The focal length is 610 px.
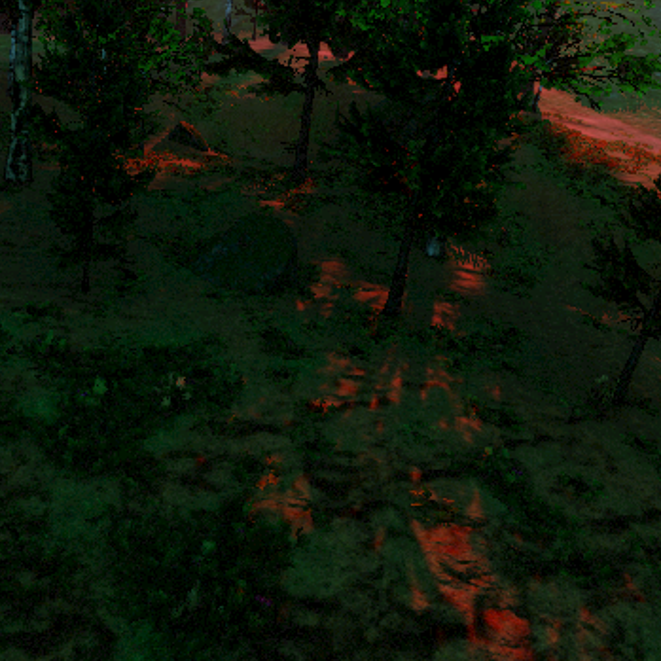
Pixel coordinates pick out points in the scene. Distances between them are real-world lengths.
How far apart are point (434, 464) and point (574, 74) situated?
1332 cm

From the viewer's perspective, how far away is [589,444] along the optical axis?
462 inches

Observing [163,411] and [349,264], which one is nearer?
[163,411]

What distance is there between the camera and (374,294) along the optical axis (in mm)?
16669

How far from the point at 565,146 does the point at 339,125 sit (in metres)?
18.1

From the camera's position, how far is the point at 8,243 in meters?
15.0

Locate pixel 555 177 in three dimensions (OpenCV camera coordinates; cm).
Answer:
(911, -627, 2442)

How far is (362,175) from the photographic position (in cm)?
2606

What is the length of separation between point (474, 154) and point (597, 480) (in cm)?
674

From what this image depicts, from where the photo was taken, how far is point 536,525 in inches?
361

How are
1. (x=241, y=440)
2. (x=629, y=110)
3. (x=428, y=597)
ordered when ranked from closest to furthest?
1. (x=428, y=597)
2. (x=241, y=440)
3. (x=629, y=110)

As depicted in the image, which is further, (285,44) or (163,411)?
(285,44)

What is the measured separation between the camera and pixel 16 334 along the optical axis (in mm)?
11158

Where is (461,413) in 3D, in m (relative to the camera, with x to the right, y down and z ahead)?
(2.50, 1.56, 11.80)

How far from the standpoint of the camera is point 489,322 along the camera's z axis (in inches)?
641

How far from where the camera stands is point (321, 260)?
1828 cm

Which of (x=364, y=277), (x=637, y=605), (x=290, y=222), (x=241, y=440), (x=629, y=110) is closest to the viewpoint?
(x=637, y=605)

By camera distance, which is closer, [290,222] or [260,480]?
[260,480]

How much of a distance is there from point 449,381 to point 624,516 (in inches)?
164

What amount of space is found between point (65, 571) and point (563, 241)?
64.7 feet

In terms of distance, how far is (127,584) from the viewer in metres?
6.98

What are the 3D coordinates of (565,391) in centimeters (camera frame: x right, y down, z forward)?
(518, 130, 1359)

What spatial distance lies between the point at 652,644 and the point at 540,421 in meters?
4.90
